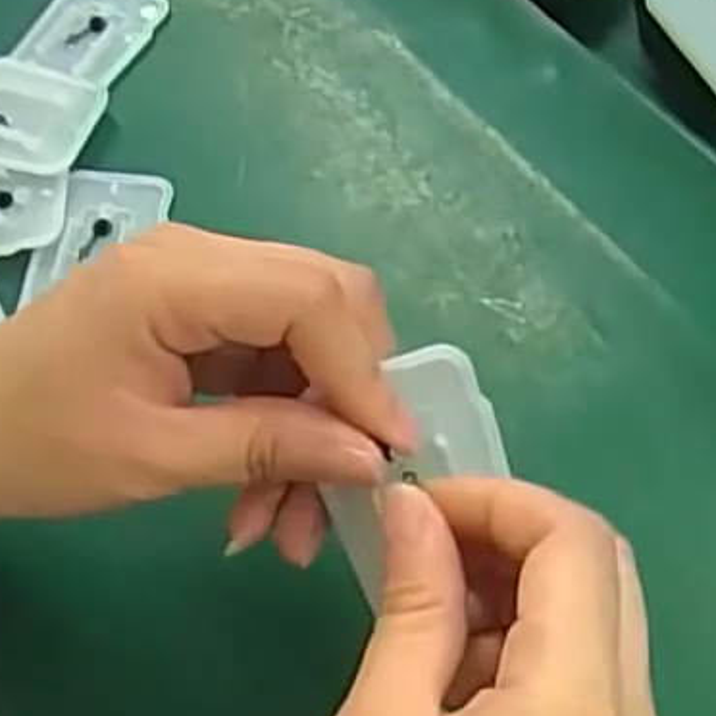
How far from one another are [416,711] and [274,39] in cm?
28.0

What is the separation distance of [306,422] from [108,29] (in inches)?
9.49

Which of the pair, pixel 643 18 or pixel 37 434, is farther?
pixel 643 18

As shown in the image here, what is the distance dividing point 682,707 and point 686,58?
215 millimetres

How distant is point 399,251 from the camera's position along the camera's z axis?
396mm

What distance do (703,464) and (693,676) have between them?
64 millimetres

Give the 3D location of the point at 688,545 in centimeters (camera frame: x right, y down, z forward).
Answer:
(10.2, 5.8, 34.8)

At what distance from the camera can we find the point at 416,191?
402mm

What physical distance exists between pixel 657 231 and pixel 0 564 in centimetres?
24.0

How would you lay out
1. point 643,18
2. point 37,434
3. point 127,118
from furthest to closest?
point 127,118 > point 643,18 > point 37,434

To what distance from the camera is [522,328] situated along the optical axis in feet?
1.233

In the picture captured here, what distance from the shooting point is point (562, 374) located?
36.9 cm

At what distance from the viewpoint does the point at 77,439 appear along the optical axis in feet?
0.858

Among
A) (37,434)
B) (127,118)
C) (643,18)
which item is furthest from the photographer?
(127,118)

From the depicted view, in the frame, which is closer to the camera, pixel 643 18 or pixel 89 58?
pixel 643 18

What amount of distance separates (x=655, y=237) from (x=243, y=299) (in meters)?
0.192

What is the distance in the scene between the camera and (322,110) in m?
0.417

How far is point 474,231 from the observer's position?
392mm

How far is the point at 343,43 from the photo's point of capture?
0.423 m

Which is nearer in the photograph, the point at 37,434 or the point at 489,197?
the point at 37,434

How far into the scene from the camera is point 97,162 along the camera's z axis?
422 millimetres

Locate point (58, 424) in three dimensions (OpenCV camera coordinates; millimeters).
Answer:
(-65, 14, 261)

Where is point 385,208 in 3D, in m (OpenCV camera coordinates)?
(0.010, -0.053, 0.402)
